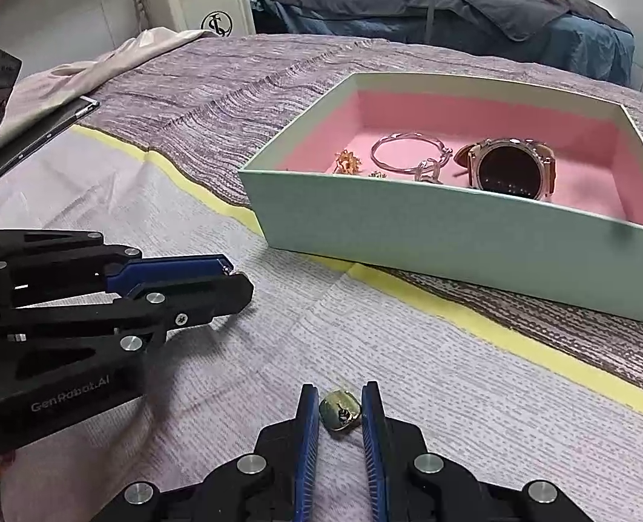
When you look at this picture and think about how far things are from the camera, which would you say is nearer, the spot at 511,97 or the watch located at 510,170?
The watch located at 510,170.
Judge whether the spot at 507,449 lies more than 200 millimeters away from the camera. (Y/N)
N.
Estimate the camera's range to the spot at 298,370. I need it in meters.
Around 0.140 meters.
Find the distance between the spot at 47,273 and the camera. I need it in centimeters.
Around 12.3 centimeters.
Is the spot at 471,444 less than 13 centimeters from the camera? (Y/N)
Y.
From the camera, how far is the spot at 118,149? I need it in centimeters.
Around 32.4 centimeters.
